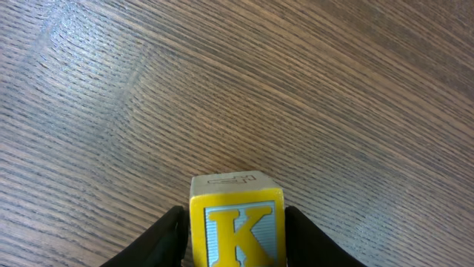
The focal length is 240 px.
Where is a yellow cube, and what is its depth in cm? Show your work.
Location: (235, 199)
Edges: (190, 221), (284, 218)
Size in the image = √((284 − 190)² + (221 − 218)²) = 94 px
True size ≈ 2.8 cm
Distance = focal length × true size ÷ size in the image = 240 × 2.8 ÷ 94 = 7.1 cm
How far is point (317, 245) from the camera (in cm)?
6.4
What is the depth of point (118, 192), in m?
0.097
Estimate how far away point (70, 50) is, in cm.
9.4
